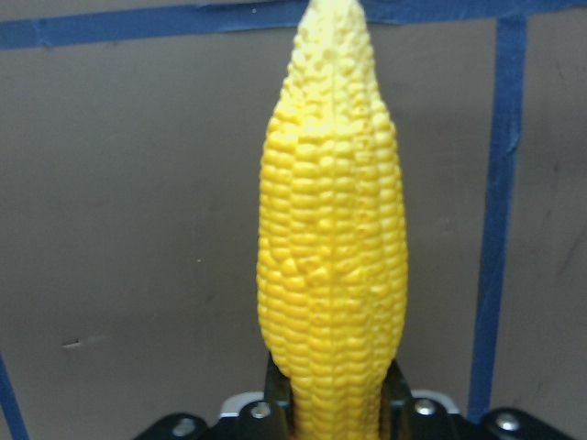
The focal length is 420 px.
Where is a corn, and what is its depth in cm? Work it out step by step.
Position in the image: (333, 261)
Endpoints: (260, 220), (404, 220)
Size in the image = 404 - 260 = 144 px
Physical size ≈ 4.1 cm
Distance = focal length * physical size / size in the image = 420 * 4.1 / 144 = 12.0 cm
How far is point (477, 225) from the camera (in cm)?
17.1
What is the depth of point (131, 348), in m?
0.20
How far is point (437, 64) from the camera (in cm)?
15.3
